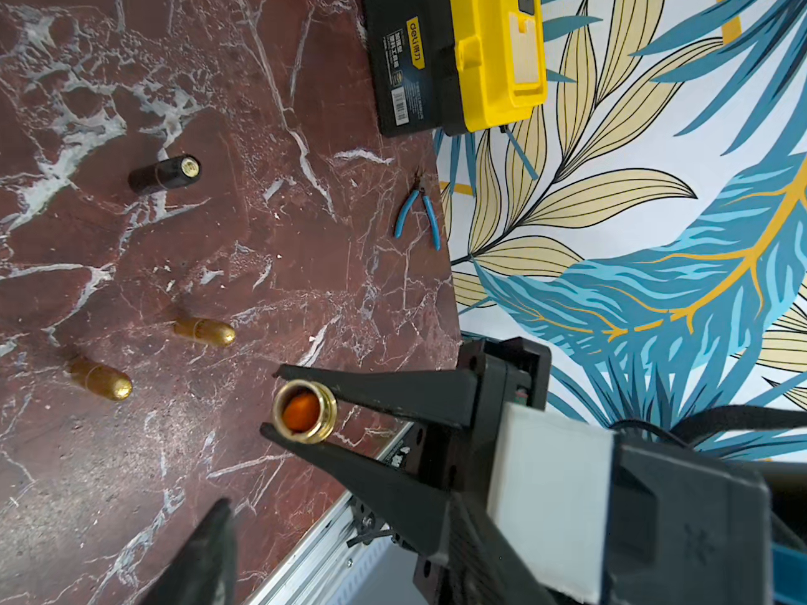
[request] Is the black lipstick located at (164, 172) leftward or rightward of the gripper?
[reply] Left.
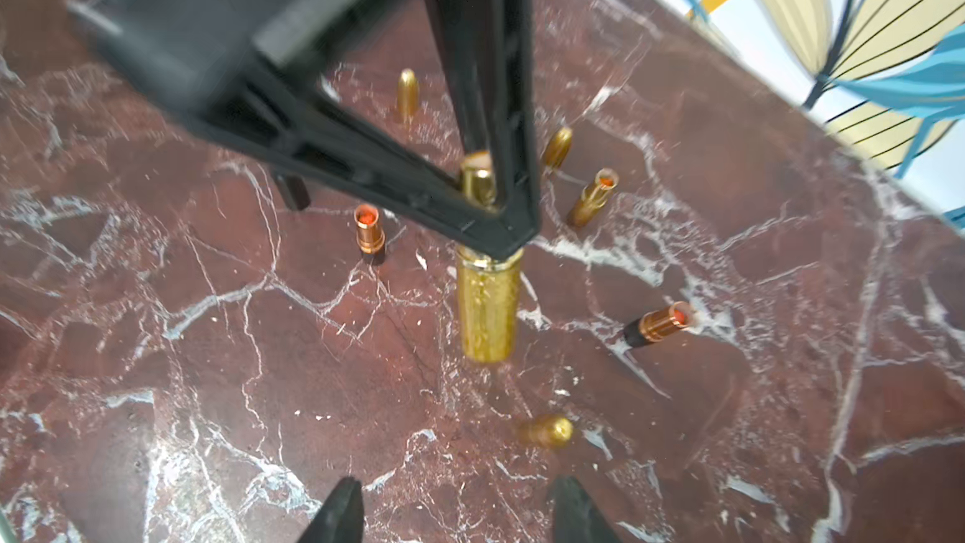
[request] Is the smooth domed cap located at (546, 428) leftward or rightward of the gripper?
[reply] Right.
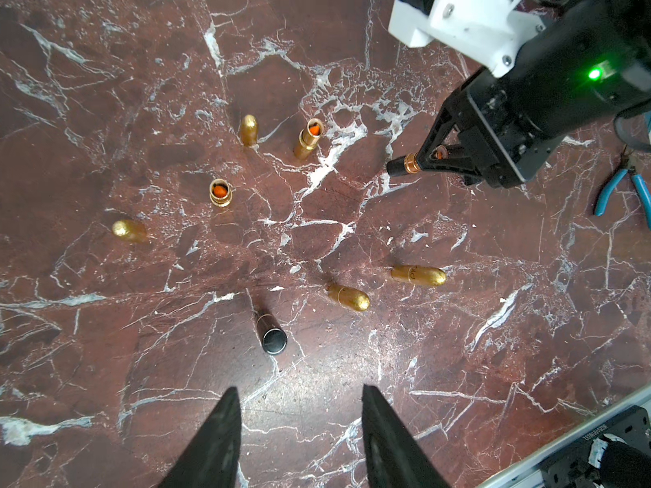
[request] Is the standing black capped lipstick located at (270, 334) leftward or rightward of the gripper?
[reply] Left.
